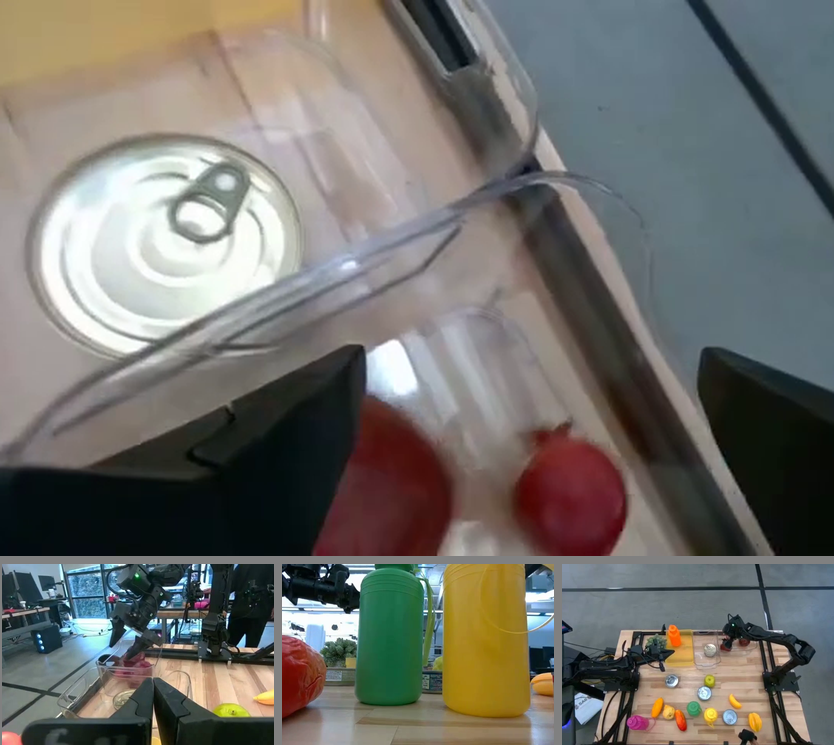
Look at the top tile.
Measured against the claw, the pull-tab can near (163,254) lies left.
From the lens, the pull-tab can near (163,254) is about seventeen centimetres away.
